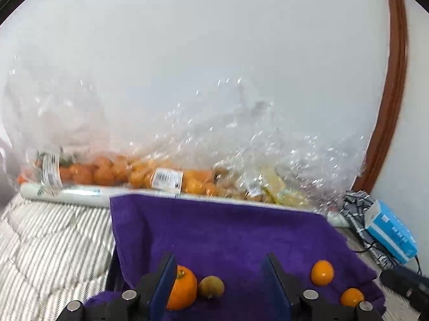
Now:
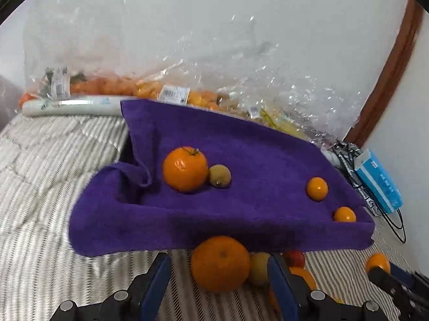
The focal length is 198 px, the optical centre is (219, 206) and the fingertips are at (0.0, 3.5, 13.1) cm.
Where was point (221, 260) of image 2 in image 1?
out of view
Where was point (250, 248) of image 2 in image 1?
out of view
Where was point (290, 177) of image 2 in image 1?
[292, 263]
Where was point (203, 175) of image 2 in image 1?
[193, 295]
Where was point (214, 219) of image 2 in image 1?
out of view
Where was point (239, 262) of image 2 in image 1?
out of view
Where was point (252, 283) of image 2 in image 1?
out of view
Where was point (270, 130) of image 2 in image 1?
[271, 210]
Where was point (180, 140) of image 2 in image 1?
[172, 241]
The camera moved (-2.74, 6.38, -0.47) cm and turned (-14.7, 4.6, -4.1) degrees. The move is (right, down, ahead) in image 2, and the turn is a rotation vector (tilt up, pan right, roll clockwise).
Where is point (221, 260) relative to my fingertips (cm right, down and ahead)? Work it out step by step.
Match in image 1: out of view, so can't triangulate
Estimated depth: about 12.5 cm
Right of the camera = (x - centre x) * depth / focal length = (221 - 219) * 12.5 / 198 = 0.1 cm
Down from the camera = (y - centre y) * depth / focal length = (260 - 206) * 12.5 / 198 = 3.4 cm
From the fingertips = (right, down, depth) - fingertips = (0.1, 3.4, 12.5) - (0.0, 3.5, 13.1) = (0.1, -0.1, -0.6) cm
If I closed now, would that point be between the fingertips? yes
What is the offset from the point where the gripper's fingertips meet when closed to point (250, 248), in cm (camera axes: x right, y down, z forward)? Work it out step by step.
Match in image 1: out of view, so can't triangulate
Estimated depth: about 16.4 cm
Right of the camera = (x - centre x) * depth / focal length = (250 - 219) * 16.4 / 198 = 2.6 cm
Down from the camera = (y - centre y) * depth / focal length = (248 - 206) * 16.4 / 198 = 3.5 cm
From the fingertips = (right, down, depth) - fingertips = (2.6, 3.5, 16.4) - (0.0, 3.5, 13.1) = (2.6, 0.0, 3.3) cm
If I closed now, would that point be between the fingertips? no
